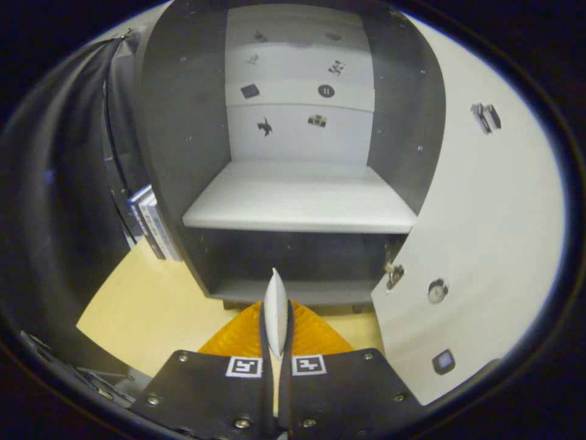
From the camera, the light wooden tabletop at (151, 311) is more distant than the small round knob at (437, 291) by 20.8 centimeters.
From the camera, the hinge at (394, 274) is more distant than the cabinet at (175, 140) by 8.8 centimeters.
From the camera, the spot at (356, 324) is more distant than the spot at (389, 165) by 5.6 centimeters.
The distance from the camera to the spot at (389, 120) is 31.4 centimeters.
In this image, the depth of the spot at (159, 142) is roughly 17.2 centimeters.
